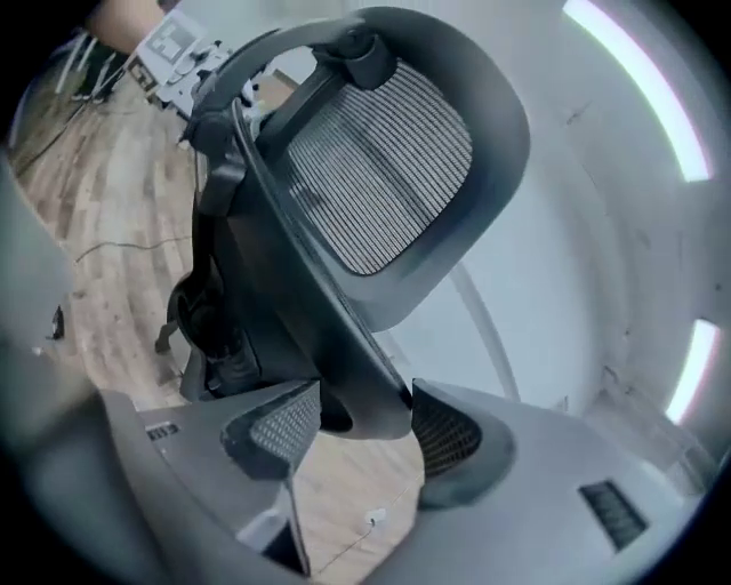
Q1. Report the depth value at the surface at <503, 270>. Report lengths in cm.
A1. I'd say 138.9 centimetres.

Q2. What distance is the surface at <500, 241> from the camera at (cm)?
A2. About 134.1 centimetres.

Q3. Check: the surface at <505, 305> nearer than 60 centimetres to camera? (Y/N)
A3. N

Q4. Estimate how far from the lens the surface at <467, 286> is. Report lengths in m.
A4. The surface at <467, 286> sits about 1.554 metres away.

